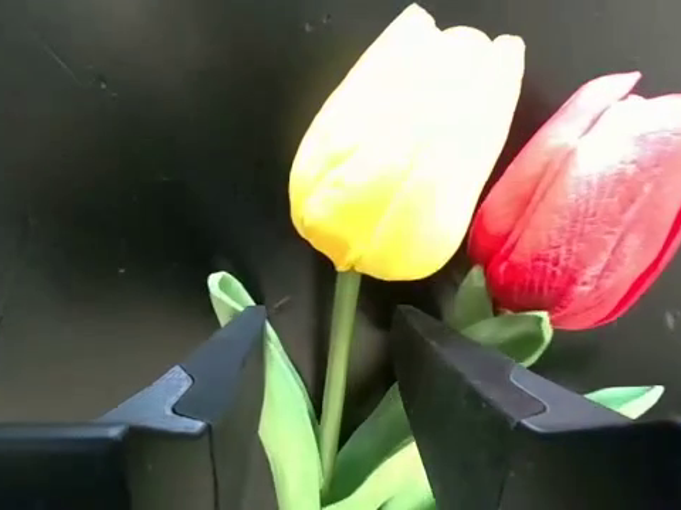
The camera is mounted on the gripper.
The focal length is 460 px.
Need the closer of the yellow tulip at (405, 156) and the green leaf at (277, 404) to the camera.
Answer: the yellow tulip
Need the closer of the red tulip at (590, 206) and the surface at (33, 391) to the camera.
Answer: the red tulip at (590, 206)
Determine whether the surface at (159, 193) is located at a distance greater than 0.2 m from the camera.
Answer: no
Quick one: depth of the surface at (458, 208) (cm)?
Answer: approximately 7.6 cm
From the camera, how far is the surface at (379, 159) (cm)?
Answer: approximately 7.3 cm
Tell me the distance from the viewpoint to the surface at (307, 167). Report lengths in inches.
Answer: approximately 3.1 in
